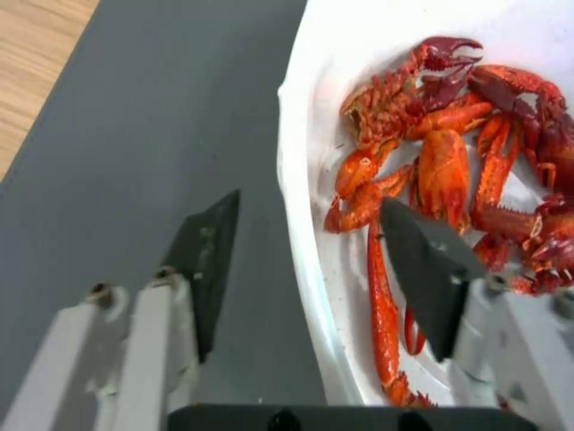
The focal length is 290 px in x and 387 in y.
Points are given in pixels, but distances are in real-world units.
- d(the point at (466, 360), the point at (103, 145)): 18.4cm.
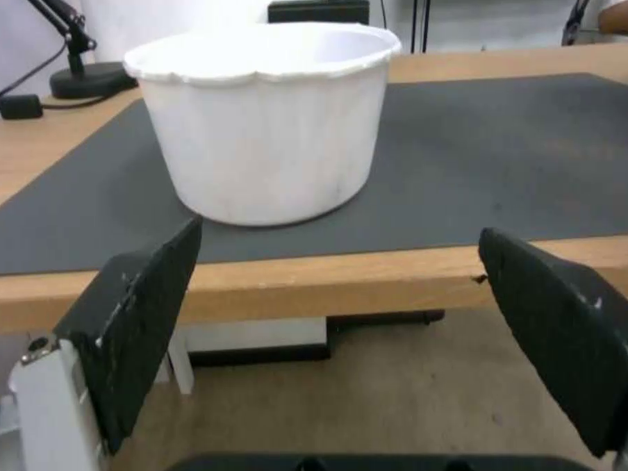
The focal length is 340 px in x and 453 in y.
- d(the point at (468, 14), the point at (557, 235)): 311.7cm.
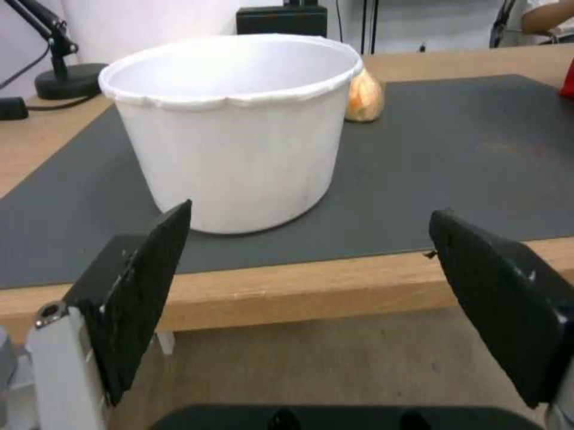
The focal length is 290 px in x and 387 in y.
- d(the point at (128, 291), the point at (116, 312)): 0.6cm.
